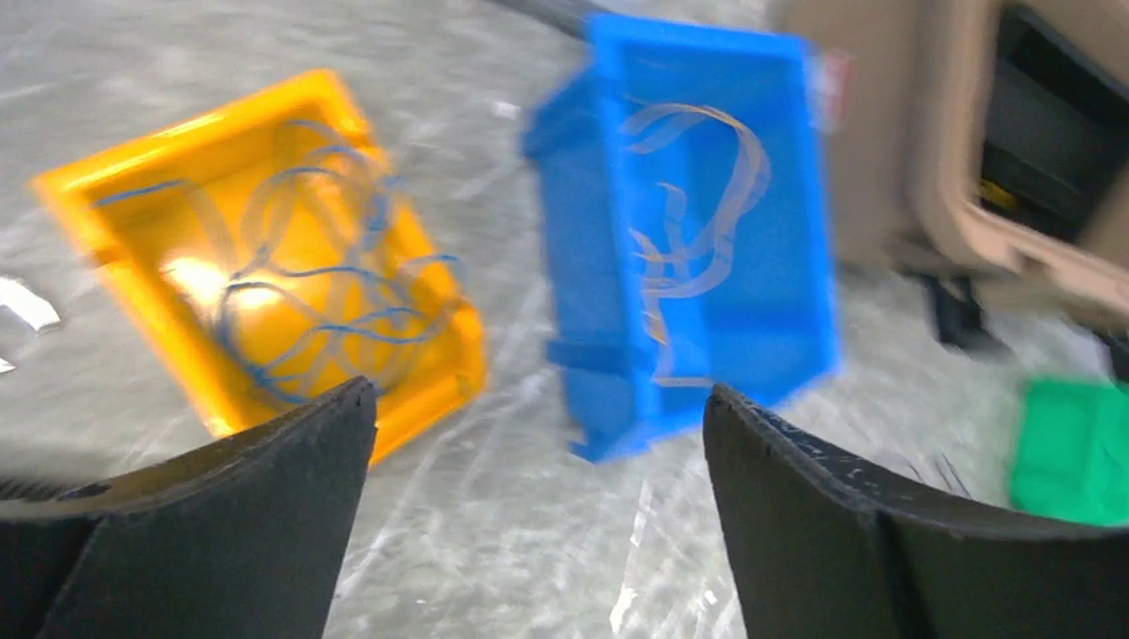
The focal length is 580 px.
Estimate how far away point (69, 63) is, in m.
0.274
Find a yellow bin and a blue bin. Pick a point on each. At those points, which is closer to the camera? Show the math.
Yellow bin: at (143, 236), depth ~ 28.3 cm
Blue bin: at (671, 140), depth ~ 42.9 cm
Depths: 28.3 < 42.9
Closer to the camera: yellow bin
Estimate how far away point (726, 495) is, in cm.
12.3
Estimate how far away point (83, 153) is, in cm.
27.6
